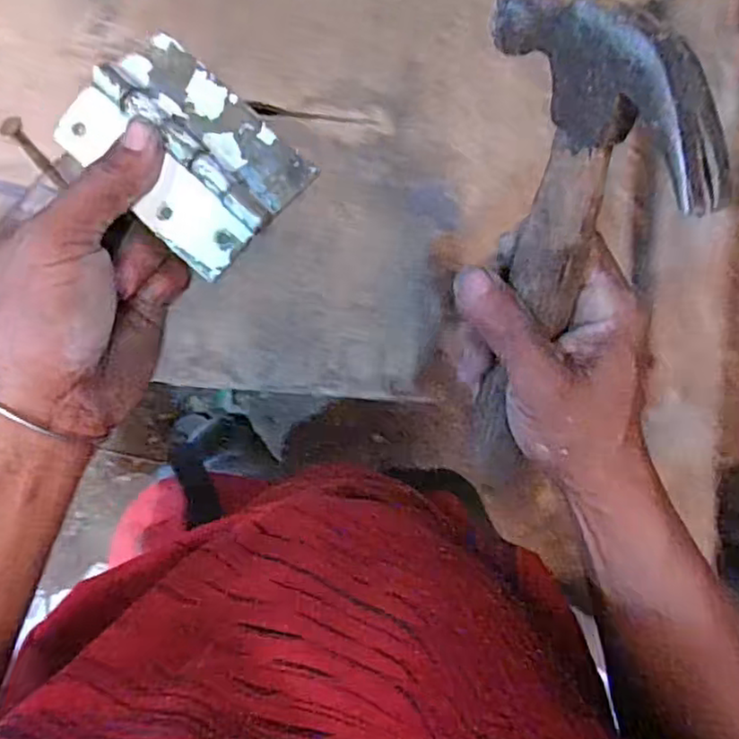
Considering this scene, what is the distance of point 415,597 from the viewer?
0.310 meters

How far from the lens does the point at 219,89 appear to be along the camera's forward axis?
28.9 centimetres

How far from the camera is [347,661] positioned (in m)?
0.264

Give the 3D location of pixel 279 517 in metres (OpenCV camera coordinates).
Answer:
(-0.054, 0.089, 0.394)

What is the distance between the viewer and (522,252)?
0.986ft

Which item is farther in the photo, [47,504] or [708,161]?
[47,504]

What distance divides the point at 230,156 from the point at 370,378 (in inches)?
14.87

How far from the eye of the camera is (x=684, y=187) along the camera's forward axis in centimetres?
22.4

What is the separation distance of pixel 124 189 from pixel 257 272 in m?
0.367

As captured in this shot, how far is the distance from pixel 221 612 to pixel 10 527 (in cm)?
10.1

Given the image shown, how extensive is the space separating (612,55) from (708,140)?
0.152ft

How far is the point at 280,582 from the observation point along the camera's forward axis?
328mm

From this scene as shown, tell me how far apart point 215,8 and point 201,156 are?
0.452m

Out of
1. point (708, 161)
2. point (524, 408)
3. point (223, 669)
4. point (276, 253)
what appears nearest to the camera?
point (708, 161)

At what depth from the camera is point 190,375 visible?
0.619 metres

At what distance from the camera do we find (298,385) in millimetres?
636

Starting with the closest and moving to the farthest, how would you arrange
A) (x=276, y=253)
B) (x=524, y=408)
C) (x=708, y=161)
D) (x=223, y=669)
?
(x=708, y=161) → (x=223, y=669) → (x=524, y=408) → (x=276, y=253)

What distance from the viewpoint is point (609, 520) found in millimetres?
317

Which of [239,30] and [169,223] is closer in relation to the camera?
[169,223]

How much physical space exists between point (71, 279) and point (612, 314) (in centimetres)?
23.3

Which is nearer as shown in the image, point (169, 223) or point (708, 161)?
point (708, 161)

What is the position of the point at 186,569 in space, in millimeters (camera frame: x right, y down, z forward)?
(-98, 108, 352)

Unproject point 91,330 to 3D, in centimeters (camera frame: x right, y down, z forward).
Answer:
(-10.9, -1.5, 25.7)
